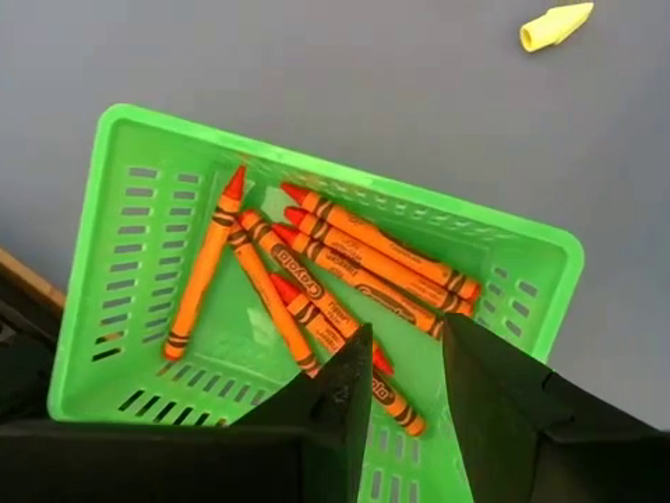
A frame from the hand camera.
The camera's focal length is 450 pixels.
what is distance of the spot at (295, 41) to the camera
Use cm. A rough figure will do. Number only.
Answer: 19
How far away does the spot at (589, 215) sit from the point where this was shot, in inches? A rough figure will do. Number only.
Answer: 7
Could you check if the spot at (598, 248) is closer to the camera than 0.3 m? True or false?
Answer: true
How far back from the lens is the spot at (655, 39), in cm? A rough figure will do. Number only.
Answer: 17
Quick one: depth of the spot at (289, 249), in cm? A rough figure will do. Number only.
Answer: 19
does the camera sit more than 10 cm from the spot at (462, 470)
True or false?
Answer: true
